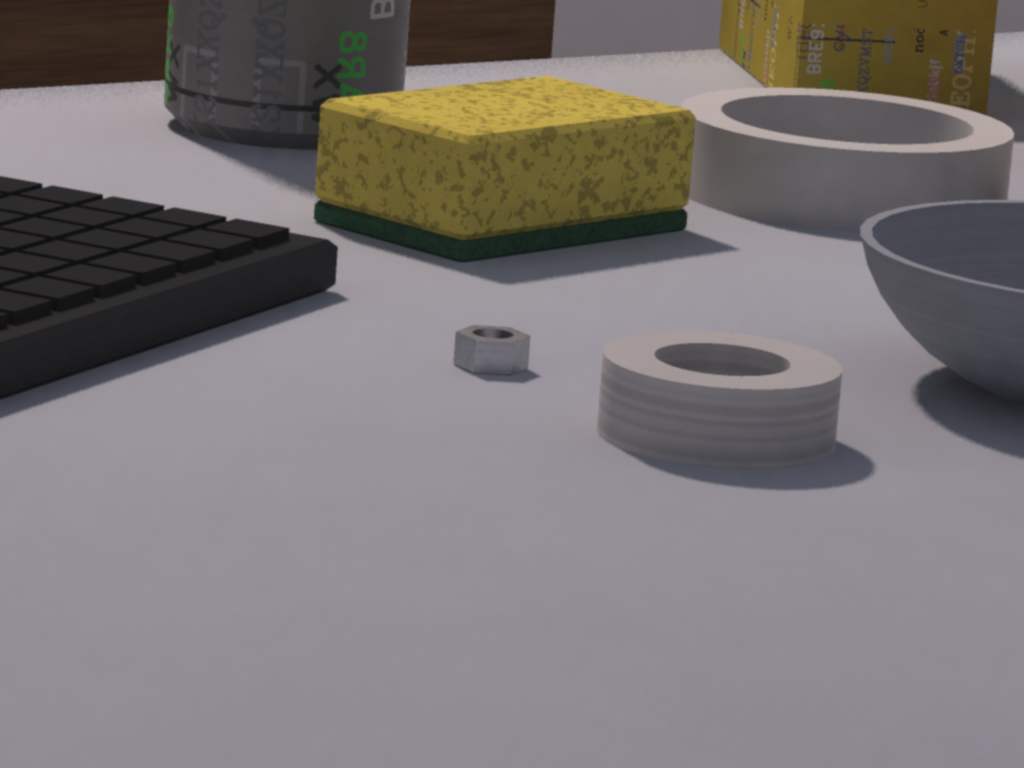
[request] Let me check the distance from the sponge near (503, 167) to the point at (923, 290).
A) 17.5cm
B) 3.8cm
C) 37.6cm
D) 8.1cm
[reply] A)
[request] Depth estimate for the point at (575, 350), please.
A) 533.0cm
B) 112.5cm
C) 1160.3cm
D) 244.8cm
[reply] B)
[request] From where this photo was taken, how far away is the point at (688, 91)?
A) 150.3cm
B) 65.1cm
C) 42.8cm
D) 98.9cm
[reply] A)
[request] How much distance separates the camera from the nut near (491, 350)?
A) 203.6cm
B) 58.5cm
C) 109.1cm
D) 31.4cm
[reply] C)
[request] Depth estimate for the sponge near (503, 167), please.
A) 787.3cm
B) 121.7cm
C) 422.5cm
D) 226.7cm
[reply] B)
[request] Say the depth of the point at (115, 221).
A) 253.4cm
B) 1216.8cm
C) 115.7cm
D) 555.3cm
[reply] C)
